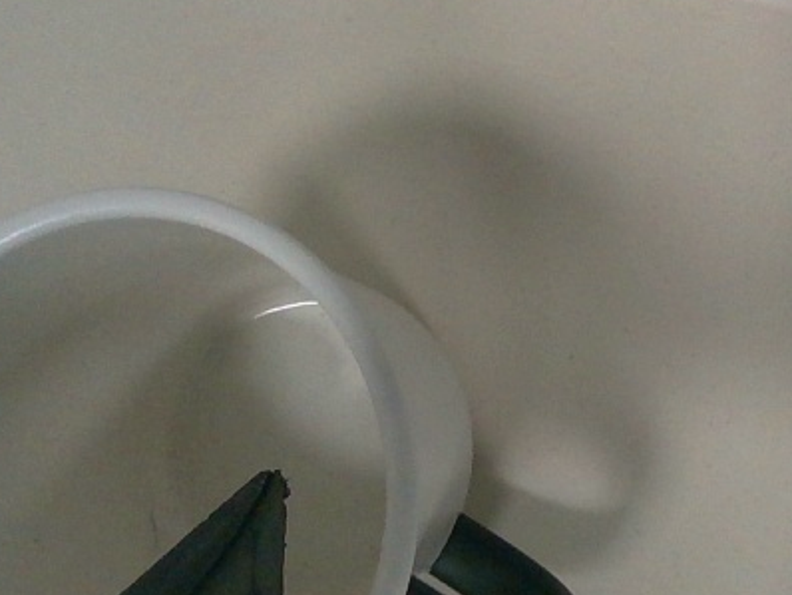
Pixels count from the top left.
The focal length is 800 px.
Would the hand remain short of the mug at x=134, y=349 following a 3cm forward move along its axis? Write 1 for yes and 0 for no.

1

how much to nudge the hand left or right for the mug at x=134, y=349
Tell me briefly.

From here, 9.8cm to the left.

